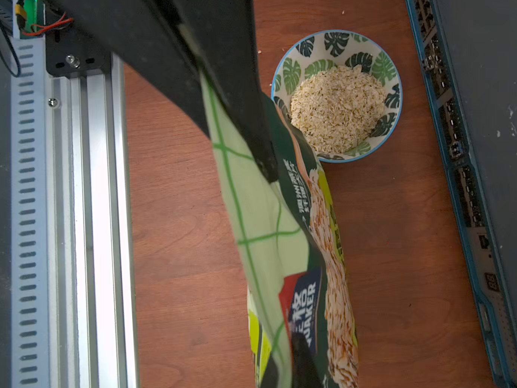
In the gripper's forward direction, the gap from the tips to the leaf-patterned white bowl at x=336, y=47 measures 23.2 cm.
The gripper is lined up with the leaf-patterned white bowl at x=336, y=47 once it moves 4.2 cm to the right and 10.7 cm up.
